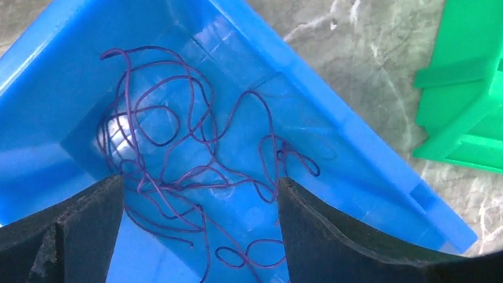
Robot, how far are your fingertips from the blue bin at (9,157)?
I'd put it at 11.1 centimetres.

